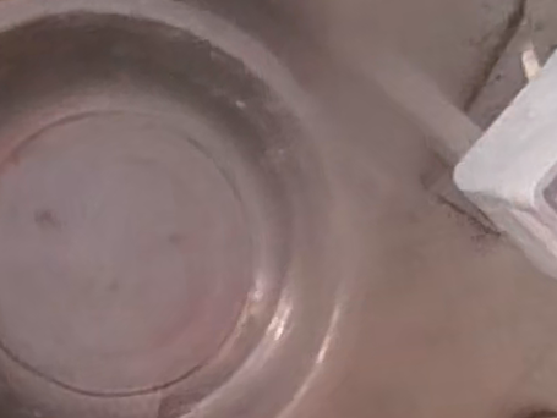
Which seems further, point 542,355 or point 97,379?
point 542,355

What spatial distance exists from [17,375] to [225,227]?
0.624 feet

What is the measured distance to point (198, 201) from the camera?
2.176 feet

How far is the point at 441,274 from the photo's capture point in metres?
0.854

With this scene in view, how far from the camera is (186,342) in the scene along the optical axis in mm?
660

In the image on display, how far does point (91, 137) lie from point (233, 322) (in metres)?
0.172

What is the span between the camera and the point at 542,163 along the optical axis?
0.357m

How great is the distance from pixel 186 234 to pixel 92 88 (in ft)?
0.411

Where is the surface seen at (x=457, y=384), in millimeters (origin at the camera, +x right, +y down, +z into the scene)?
(182, 179, 888)

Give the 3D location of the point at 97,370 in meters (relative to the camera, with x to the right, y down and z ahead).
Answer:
(-0.137, 0.123, 0.650)

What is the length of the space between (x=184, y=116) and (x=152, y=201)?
6.7cm

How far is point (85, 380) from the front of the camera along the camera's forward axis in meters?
0.646

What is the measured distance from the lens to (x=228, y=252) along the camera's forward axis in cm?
66.5

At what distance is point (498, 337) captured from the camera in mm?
873

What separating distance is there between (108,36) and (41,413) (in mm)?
277

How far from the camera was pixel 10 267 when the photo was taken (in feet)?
2.084

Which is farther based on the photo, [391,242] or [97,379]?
[391,242]

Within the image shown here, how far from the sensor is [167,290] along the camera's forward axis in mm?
664

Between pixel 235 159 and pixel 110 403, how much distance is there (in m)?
0.206

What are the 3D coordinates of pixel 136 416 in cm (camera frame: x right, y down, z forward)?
(-10.7, 15.6, 64.5)
